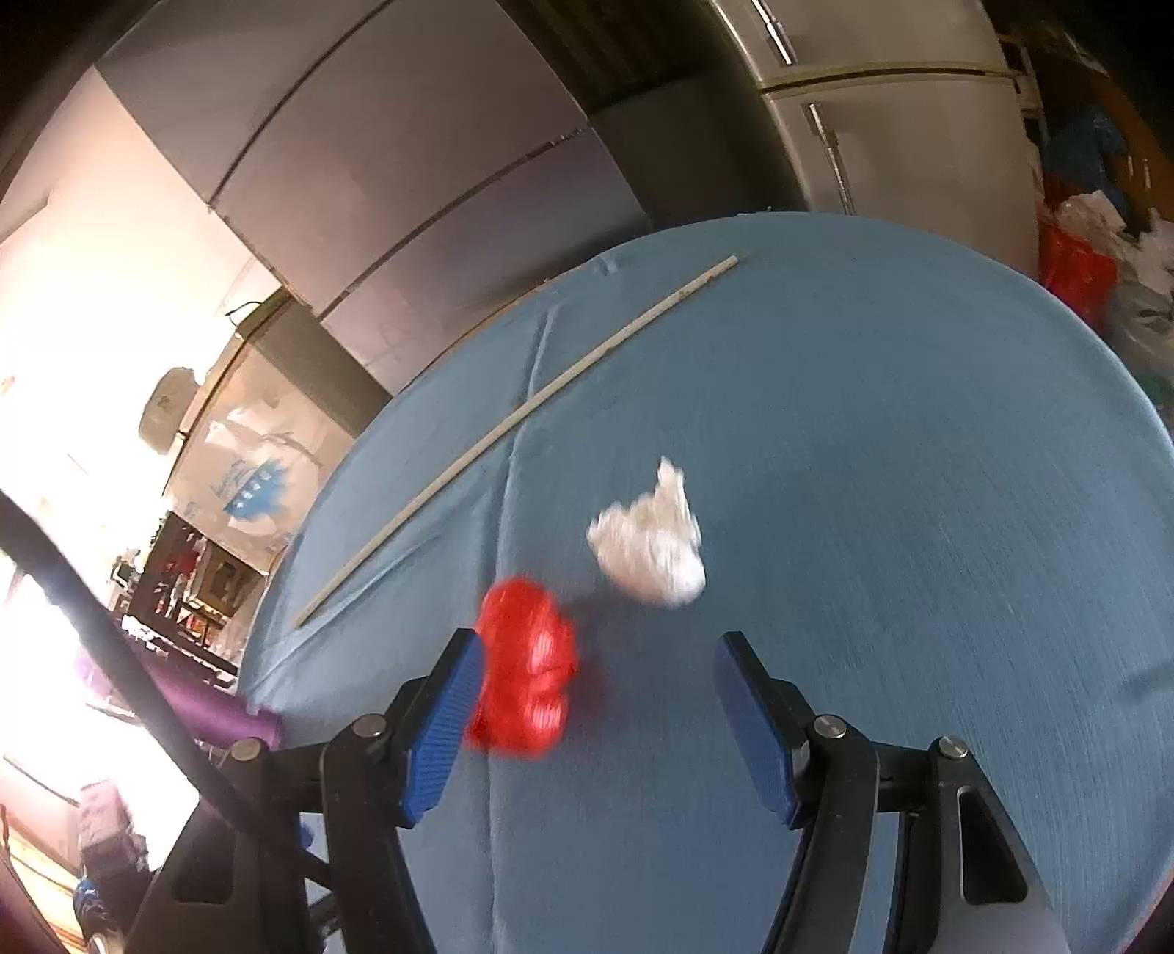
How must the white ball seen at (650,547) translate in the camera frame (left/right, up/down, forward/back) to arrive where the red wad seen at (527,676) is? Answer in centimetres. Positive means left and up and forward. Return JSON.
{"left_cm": 5.1, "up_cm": -5.4, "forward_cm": -0.4}
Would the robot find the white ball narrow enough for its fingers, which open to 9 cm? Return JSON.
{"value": true}
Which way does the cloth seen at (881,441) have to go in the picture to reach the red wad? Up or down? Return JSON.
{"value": "down"}
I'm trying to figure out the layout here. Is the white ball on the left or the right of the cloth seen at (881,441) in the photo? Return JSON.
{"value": "left"}
